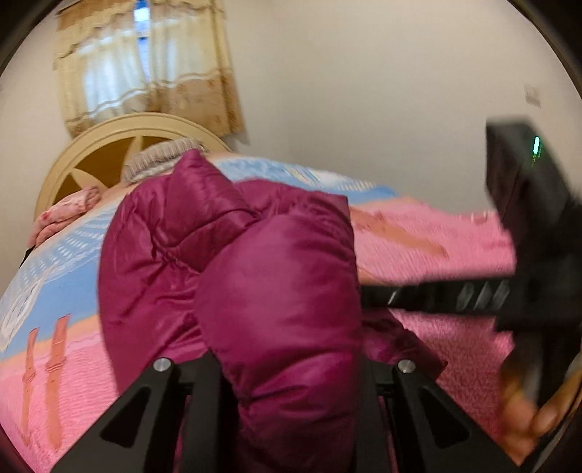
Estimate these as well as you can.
Prompt: Is the spot at pixel [296, 319] further back in the scene than the spot at pixel [372, 100]?
Response: No

Prompt: Estimate how far from the lens the spot at pixel [209, 186] is. [centimetres] Round it. Write numbers in words.
Response: Fifteen centimetres

Prompt: What is the distance between the camera and the spot at pixel [252, 110] (centimetres)? Round it. Write numbers in words.
Response: One hundred seventy-two centimetres

Prompt: Depth reading at the spot at pixel [415, 386] (centimetres)? Round it. Write numbers in words.
Response: Six centimetres

Prompt: Estimate depth: the spot at pixel [372, 201]. [centimetres] Round it. Write numbers in words.
Response: Forty-seven centimetres

Prompt: Say how far the spot at pixel [415, 386] is from the spot at pixel [209, 186]. [centimetres] Round it. Write numbers in words.
Response: Sixteen centimetres

